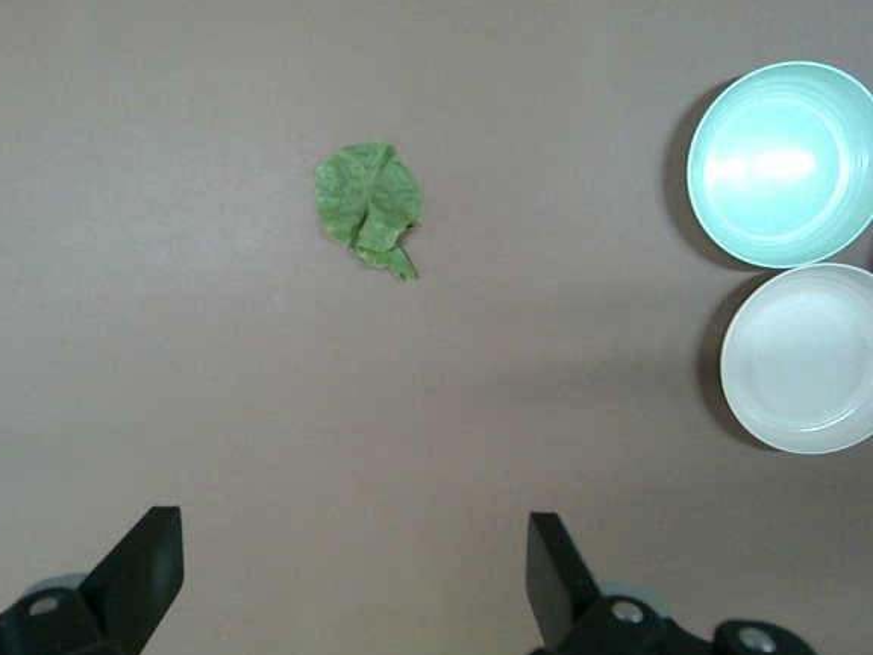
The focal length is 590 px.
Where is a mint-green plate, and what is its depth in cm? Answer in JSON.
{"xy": [779, 175], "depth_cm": 59.0}
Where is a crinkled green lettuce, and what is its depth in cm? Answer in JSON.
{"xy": [369, 197], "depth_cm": 60.2}
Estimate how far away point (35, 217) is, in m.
0.615
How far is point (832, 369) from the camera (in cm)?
60.6
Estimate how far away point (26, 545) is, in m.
0.658
